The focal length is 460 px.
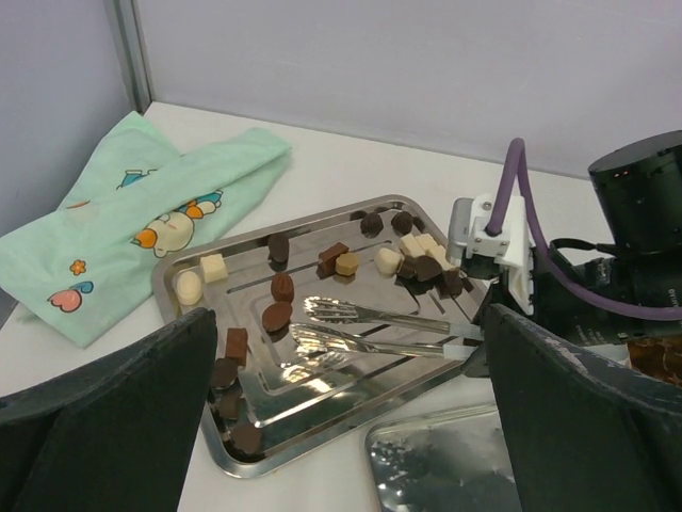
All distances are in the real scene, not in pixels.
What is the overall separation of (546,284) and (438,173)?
1.364ft

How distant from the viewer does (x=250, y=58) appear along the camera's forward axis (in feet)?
2.176

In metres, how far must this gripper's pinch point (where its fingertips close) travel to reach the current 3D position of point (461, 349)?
0.273

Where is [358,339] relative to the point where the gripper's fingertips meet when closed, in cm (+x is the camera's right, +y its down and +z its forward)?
(1.6, 6.8, 32.8)

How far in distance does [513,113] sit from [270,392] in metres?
0.539

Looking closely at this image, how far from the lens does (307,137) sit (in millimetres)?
705

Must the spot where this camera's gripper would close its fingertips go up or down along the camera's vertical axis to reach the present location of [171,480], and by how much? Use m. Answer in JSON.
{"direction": "down", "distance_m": 0.035}

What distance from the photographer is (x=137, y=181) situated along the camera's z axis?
54.9cm

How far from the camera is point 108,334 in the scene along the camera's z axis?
1.495 ft

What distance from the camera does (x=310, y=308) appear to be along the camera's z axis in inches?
19.83

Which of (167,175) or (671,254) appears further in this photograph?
(167,175)

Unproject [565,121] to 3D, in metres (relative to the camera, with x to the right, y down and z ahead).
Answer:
(0.343, -0.206, 0.689)

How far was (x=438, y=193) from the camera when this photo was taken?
2.172 ft

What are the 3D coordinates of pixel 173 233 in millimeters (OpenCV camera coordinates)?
(-184, -25, 510)

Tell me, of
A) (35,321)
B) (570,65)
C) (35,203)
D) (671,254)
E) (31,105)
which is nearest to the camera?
(671,254)

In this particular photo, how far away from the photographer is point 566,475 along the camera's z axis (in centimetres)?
9.0

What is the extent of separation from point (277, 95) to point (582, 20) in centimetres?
43.1

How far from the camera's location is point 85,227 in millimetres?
494

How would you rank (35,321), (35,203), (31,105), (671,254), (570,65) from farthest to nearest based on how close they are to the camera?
(570,65) > (35,203) > (31,105) > (35,321) > (671,254)

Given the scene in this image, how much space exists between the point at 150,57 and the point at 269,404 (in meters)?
0.536

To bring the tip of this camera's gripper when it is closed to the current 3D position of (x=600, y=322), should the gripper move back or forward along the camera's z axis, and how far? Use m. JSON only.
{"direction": "forward", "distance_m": 0.135}

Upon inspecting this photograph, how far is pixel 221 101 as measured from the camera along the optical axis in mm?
720

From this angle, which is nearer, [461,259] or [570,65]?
[461,259]

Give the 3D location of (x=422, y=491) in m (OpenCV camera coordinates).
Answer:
(0.071, 0.205, 0.396)

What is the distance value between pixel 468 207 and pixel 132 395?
0.784 ft

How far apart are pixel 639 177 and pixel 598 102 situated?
1.647 feet

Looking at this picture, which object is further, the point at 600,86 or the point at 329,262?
the point at 600,86
